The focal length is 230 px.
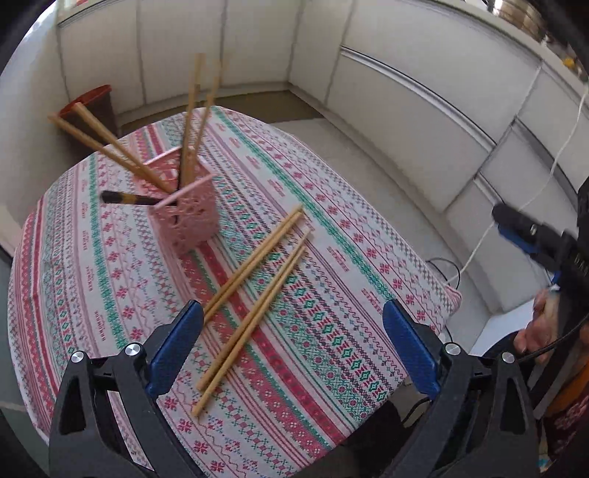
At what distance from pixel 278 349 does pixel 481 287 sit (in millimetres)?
771

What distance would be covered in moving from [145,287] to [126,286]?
30 mm

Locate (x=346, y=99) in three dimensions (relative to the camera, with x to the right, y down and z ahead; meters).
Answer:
(0.222, -0.601, 0.812)

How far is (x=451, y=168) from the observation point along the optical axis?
1.828ft

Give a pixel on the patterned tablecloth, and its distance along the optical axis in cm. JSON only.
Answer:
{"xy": [342, 294], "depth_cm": 26.4}

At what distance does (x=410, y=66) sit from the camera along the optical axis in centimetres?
50.2

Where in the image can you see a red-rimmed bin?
[99, 110]

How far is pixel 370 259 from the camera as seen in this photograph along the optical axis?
0.30 meters

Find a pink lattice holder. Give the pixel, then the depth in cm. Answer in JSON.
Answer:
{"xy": [188, 217], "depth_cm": 21.6}

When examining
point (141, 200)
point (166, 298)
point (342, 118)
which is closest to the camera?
point (141, 200)

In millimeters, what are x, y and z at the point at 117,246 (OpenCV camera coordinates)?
(-241, 8, 242)

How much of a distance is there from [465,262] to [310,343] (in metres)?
0.71

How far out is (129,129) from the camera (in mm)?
783

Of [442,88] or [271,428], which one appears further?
[442,88]

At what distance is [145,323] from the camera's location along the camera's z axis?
0.662 ft

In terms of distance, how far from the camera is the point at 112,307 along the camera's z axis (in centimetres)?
19.9

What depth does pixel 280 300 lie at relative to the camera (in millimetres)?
247

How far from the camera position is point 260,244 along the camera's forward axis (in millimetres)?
282

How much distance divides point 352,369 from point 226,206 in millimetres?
263

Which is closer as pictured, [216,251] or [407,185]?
[216,251]
